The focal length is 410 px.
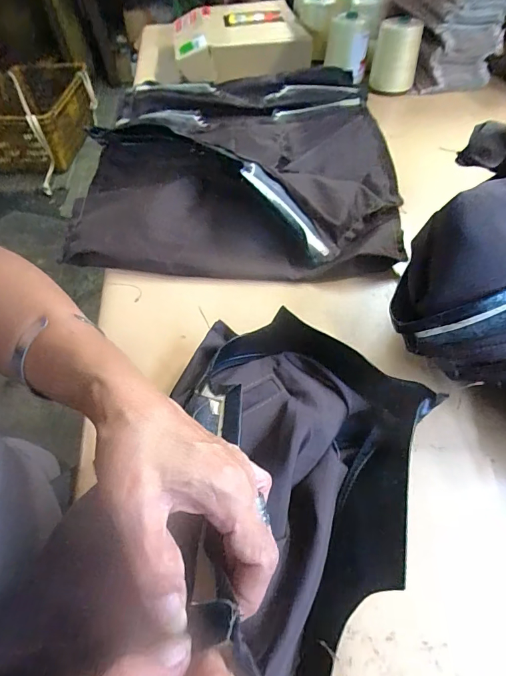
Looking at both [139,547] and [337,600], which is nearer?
[139,547]

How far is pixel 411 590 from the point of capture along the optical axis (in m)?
0.289

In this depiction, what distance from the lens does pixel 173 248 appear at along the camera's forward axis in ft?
1.672

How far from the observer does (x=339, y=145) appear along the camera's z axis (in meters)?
0.623

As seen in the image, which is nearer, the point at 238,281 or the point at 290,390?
the point at 290,390

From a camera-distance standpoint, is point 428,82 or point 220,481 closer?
point 220,481

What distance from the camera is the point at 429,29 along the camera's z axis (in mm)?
693

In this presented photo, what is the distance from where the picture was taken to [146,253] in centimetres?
49.6

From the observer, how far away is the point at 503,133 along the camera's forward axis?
0.359 meters

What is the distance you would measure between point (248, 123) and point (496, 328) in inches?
23.08

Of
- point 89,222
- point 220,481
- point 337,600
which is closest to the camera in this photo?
point 220,481

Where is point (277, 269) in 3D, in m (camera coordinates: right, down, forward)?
(0.030, -0.084, 0.493)

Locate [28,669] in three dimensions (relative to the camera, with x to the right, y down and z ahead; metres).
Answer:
(-0.109, 0.160, 0.197)

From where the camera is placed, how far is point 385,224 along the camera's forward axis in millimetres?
519

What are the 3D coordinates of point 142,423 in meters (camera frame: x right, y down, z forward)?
(-0.050, 0.039, 0.185)

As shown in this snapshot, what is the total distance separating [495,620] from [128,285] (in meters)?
0.462

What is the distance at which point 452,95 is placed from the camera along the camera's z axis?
0.793 m

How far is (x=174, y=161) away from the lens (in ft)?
2.009

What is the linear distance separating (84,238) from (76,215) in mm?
88

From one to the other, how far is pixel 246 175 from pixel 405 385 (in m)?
0.332

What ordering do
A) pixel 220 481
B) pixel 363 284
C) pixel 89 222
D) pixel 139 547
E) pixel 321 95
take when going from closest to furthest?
pixel 139 547
pixel 220 481
pixel 363 284
pixel 89 222
pixel 321 95

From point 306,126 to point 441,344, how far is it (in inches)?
19.72

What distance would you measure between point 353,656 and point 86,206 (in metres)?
0.583
